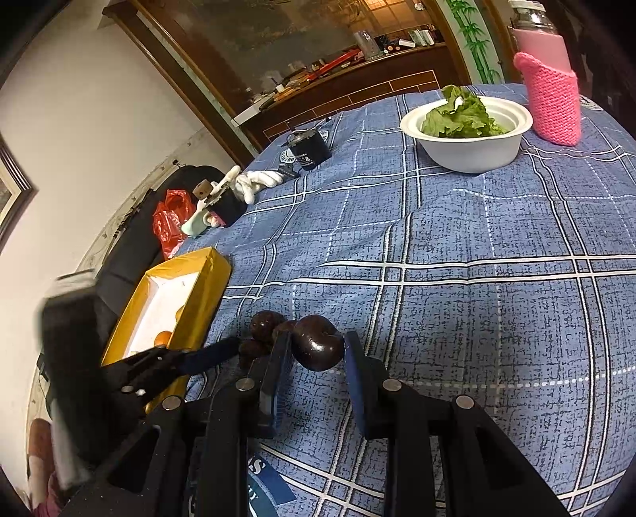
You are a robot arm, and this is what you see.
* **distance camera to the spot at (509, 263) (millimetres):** 131
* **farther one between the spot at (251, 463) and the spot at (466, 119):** spot at (466, 119)
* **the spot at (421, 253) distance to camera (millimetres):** 175
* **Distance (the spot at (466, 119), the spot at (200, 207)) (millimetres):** 446
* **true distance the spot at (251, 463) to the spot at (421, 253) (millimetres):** 205
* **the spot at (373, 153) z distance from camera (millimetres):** 303
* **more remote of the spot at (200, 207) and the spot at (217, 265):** spot at (200, 207)
